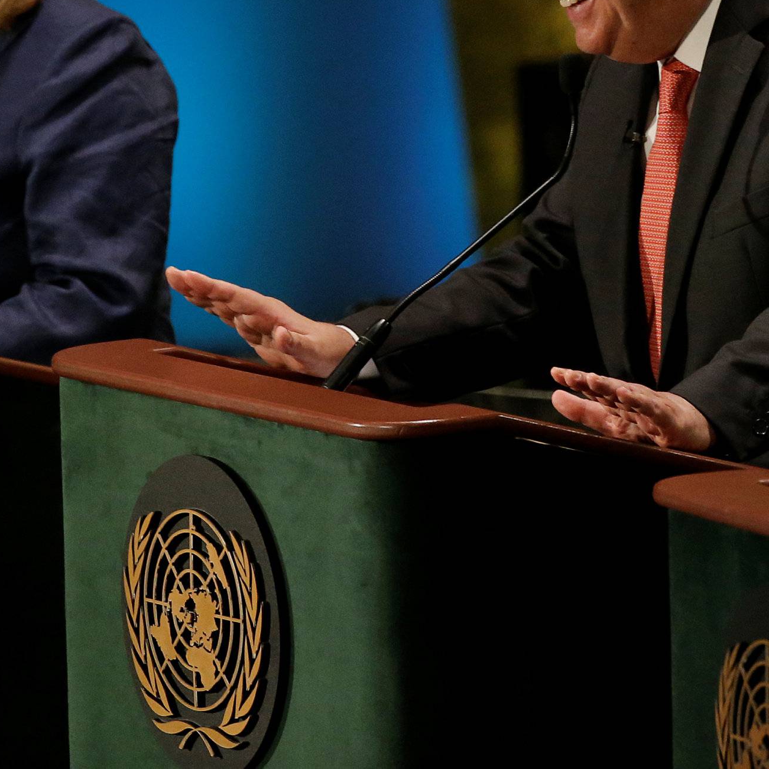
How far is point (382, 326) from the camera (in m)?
8.47
